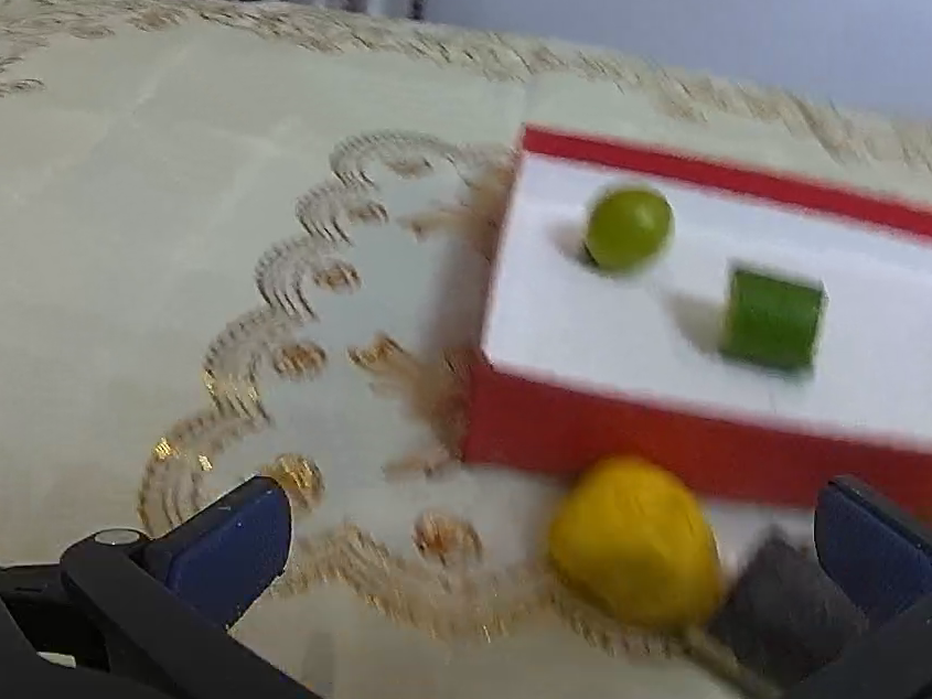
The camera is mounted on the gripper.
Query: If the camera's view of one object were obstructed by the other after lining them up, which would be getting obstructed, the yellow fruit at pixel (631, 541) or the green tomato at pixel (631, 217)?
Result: the green tomato
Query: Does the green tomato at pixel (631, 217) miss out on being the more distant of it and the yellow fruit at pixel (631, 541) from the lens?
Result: no
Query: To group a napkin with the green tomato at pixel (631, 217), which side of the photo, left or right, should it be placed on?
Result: right
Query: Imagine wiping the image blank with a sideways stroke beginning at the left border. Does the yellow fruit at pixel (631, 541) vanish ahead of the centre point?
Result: no
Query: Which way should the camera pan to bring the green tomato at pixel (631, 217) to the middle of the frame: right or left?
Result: right
